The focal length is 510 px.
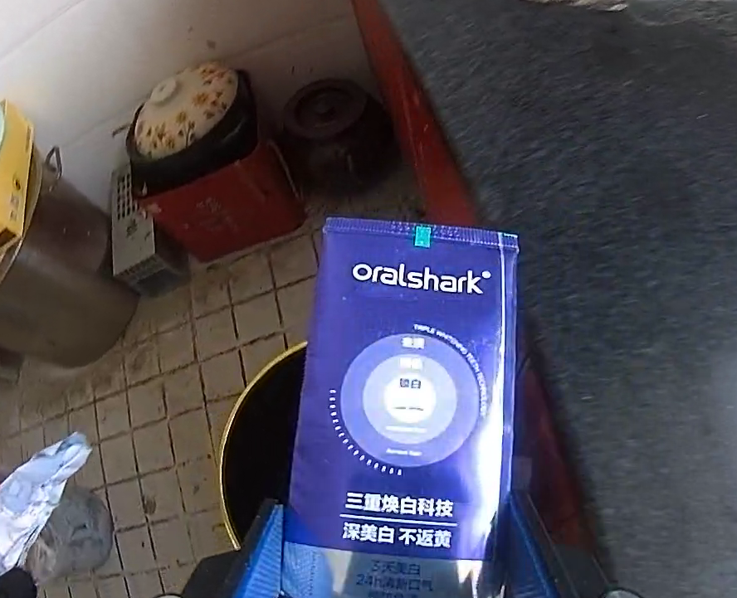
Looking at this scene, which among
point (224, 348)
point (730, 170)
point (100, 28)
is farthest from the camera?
point (224, 348)

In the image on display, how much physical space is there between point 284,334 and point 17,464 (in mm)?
822

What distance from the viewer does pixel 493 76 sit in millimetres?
178

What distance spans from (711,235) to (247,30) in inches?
37.38

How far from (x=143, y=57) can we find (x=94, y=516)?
36.43 inches

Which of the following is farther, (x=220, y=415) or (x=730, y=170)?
(x=220, y=415)

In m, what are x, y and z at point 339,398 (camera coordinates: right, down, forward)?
(-0.007, 0.023, 0.118)

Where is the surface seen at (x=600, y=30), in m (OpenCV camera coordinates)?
(0.094, -0.119, 0.179)

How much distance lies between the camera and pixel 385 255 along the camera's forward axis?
13.0 cm

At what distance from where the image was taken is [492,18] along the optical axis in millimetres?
191

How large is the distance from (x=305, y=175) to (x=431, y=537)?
3.130 ft

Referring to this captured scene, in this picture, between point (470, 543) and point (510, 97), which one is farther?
point (510, 97)

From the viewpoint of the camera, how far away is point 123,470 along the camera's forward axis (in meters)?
0.963

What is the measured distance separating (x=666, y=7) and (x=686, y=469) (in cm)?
20.4

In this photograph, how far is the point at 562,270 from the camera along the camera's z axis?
0.475 ft

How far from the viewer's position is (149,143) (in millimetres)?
826

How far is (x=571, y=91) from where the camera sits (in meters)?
0.169

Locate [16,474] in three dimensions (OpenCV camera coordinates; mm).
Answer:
(-162, 71, 180)

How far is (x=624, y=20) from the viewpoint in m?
0.179

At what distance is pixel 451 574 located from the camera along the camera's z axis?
9.9cm

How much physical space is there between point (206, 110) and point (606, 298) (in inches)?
32.25

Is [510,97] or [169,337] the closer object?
[510,97]

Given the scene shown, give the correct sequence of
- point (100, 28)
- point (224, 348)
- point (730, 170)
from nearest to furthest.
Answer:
point (730, 170) → point (100, 28) → point (224, 348)
